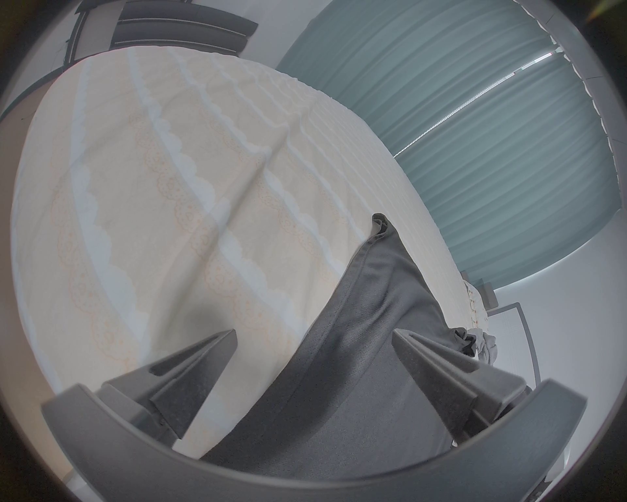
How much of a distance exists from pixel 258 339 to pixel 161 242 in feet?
0.271

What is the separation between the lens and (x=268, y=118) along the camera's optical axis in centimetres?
20.1

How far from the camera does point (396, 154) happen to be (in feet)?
4.059

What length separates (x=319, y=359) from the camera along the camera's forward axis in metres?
0.108

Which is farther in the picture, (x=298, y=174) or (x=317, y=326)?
(x=298, y=174)

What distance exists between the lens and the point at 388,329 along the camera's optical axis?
0.552 ft

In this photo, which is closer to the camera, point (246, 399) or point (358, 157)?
point (246, 399)

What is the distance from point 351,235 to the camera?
0.207 meters

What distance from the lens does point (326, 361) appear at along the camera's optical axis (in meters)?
0.110

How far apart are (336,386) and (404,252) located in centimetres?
25.2

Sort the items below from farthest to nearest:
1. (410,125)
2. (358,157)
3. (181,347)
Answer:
(410,125)
(358,157)
(181,347)

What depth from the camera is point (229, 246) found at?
106 mm

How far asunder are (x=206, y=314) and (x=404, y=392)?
0.725 feet

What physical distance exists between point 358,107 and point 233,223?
1.705 meters

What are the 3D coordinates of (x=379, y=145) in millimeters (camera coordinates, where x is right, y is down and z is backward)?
(366, -575, -798)

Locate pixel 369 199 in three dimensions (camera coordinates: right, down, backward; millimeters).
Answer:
(104, -95, -296)

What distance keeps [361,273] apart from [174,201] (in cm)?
18.1

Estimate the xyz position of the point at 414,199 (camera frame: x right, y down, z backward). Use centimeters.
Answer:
(50.6, -25.2, -74.1)

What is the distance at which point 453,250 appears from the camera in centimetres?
132.6

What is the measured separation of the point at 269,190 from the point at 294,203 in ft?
0.092

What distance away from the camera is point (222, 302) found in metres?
0.091

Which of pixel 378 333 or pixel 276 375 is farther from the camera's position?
pixel 378 333

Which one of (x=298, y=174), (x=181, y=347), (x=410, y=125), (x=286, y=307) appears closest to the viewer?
(x=181, y=347)
